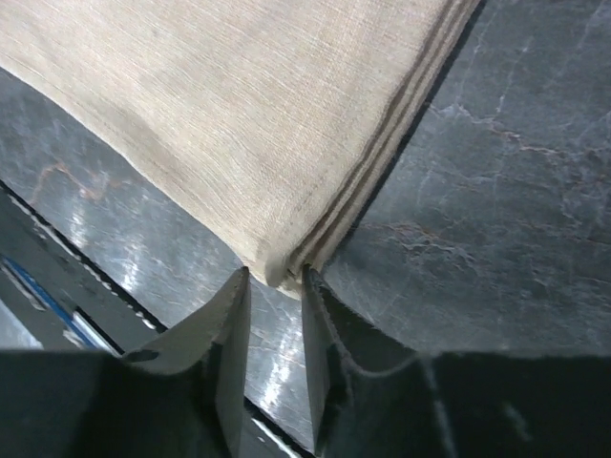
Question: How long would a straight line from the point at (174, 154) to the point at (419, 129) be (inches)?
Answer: Looks like 4.2 inches.

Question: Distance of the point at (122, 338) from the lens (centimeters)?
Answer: Maybe 25.8 centimeters.

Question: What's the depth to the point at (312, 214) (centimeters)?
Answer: 14.9 centimeters, roughly.

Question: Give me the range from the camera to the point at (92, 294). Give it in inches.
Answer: 10.5 inches or so.

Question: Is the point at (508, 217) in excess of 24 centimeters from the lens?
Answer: No

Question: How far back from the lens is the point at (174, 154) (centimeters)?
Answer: Looks like 18.0 centimeters.

